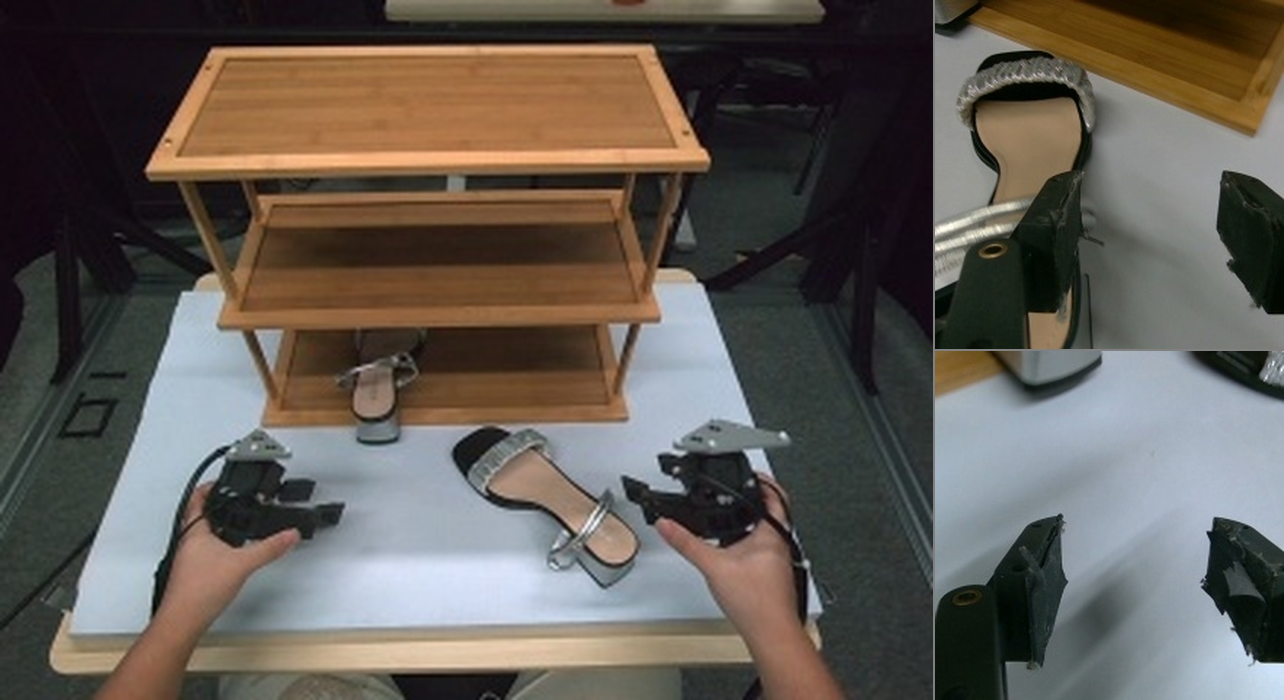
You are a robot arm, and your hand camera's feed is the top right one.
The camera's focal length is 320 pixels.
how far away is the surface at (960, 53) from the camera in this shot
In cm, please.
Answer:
30.4
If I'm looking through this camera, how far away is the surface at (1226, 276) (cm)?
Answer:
18.4
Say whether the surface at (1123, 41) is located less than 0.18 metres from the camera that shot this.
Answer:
No.
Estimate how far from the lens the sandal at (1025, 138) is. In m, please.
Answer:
0.223
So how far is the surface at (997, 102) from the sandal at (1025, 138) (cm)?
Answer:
4.7
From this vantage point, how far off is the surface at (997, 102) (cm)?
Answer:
24.5
